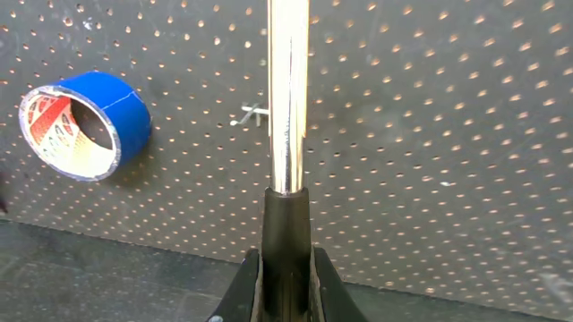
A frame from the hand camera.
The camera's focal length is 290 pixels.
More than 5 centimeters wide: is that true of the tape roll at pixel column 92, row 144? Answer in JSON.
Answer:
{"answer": true}
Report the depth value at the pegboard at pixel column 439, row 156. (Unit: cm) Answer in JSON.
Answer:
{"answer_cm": 26.2}
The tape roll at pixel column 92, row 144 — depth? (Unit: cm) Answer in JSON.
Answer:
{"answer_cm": 31.0}
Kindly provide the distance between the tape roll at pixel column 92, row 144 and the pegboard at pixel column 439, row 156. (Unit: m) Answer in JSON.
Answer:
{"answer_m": 0.347}
